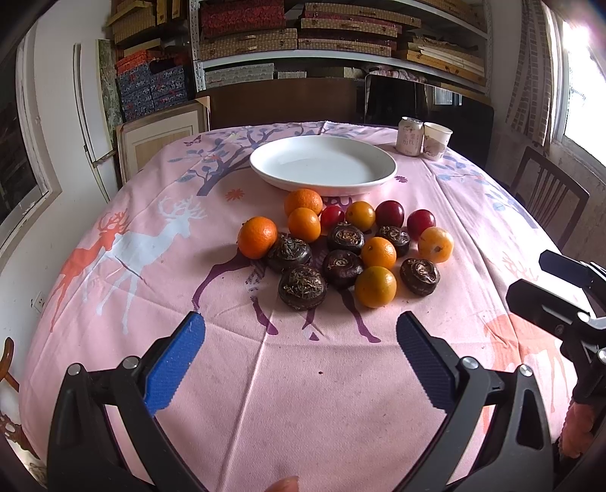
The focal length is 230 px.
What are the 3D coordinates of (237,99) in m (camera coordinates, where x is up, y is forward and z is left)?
(0.825, 1.057, 0.342)

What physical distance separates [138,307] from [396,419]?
25.6cm

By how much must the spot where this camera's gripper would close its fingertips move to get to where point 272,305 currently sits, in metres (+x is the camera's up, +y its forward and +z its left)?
(-0.017, 0.076, 0.025)

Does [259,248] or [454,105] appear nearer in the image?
[259,248]

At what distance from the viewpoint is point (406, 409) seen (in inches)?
4.93

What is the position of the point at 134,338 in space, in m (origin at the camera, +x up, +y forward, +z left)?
(-0.086, 0.171, 0.159)

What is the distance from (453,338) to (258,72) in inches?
55.44

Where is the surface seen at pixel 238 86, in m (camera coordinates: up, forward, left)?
(0.893, 1.015, 0.332)

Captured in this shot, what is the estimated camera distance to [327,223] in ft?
0.891

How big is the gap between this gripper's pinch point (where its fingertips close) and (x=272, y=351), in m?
0.065

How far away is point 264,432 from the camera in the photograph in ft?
0.396

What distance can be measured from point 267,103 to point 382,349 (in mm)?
1294

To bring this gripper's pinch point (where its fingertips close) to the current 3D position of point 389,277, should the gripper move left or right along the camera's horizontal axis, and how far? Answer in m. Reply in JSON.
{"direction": "right", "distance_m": 0.076}

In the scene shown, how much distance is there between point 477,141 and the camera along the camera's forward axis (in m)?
1.092

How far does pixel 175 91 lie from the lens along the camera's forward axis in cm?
102.4

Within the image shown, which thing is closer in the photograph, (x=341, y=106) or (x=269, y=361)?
(x=269, y=361)

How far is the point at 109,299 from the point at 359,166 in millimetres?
452

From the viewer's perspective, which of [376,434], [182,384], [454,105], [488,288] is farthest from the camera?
[454,105]

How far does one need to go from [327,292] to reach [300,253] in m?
0.045

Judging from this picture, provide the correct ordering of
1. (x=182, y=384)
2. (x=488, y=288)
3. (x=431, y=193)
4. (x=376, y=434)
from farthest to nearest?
(x=431, y=193), (x=488, y=288), (x=182, y=384), (x=376, y=434)

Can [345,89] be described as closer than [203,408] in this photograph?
No

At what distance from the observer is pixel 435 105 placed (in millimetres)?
994

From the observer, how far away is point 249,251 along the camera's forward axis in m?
0.229

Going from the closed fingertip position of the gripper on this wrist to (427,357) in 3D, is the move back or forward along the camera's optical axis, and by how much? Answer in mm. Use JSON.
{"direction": "back", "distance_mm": 56}

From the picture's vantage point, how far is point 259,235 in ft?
0.741

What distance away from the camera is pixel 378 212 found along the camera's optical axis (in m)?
0.272

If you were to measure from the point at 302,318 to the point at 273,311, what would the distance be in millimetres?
27
